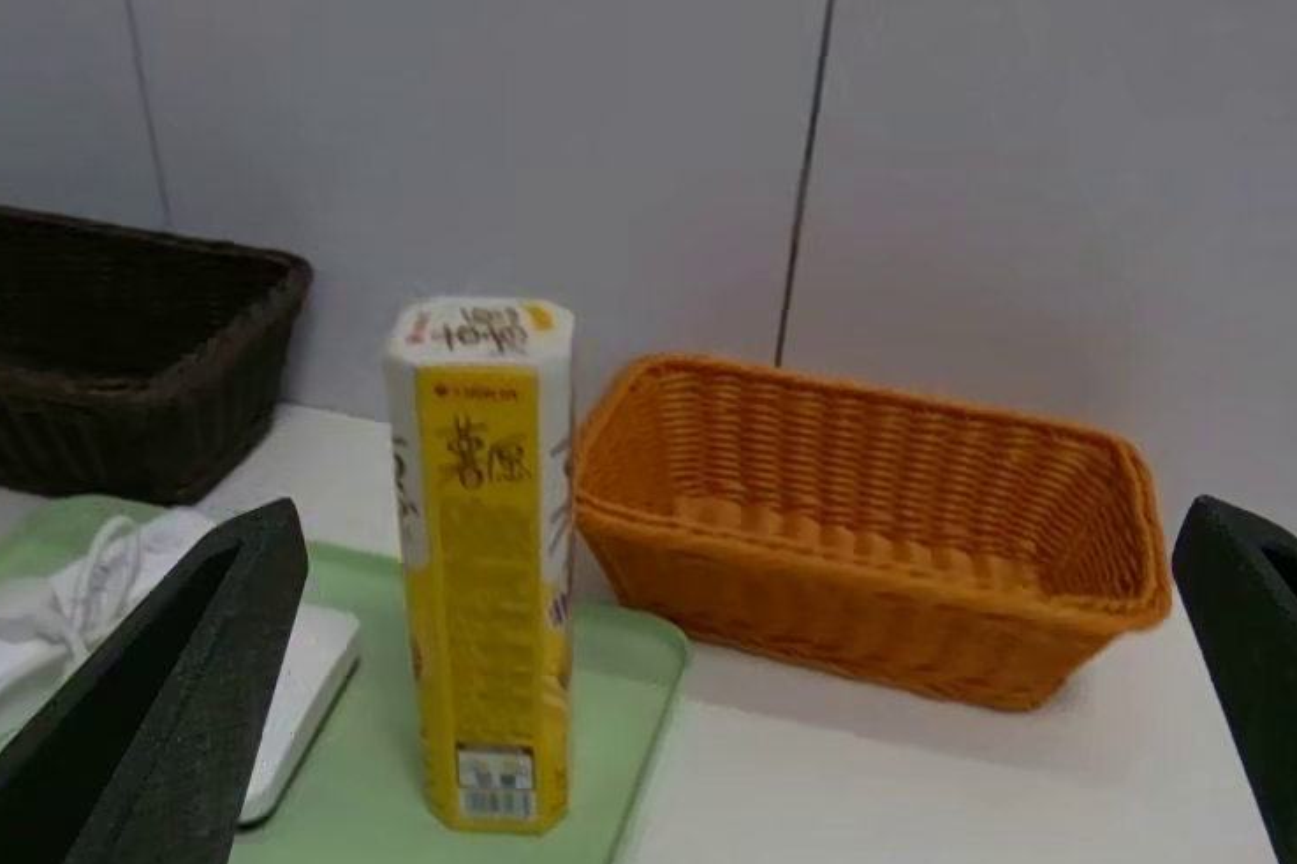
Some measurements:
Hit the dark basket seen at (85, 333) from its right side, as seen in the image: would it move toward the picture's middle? No
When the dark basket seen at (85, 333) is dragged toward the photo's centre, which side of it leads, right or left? Right
